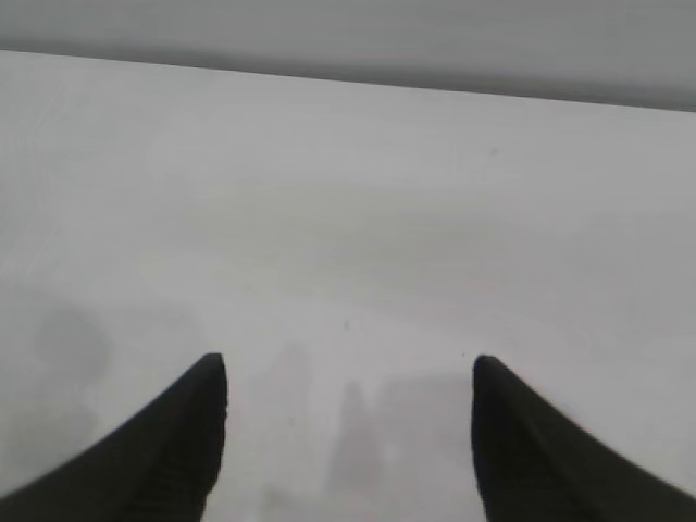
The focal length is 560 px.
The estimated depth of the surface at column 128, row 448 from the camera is 8.2 cm.
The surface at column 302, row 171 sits 31.0 cm from the camera.
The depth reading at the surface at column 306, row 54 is 36.7 cm.
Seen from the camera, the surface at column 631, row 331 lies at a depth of 24.3 cm.
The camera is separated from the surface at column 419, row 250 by 27.7 cm.
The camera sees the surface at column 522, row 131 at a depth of 29.4 cm.
